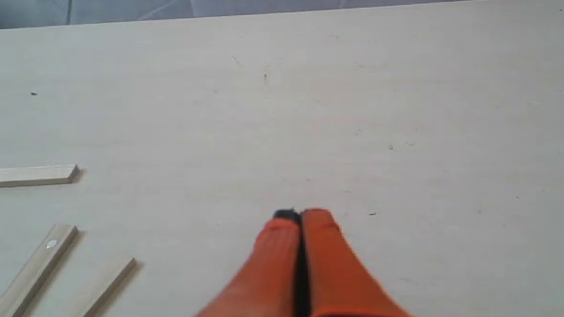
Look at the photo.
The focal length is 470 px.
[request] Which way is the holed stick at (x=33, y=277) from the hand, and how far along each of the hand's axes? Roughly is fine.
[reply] left 18 cm, then down 15 cm, then forward 17 cm
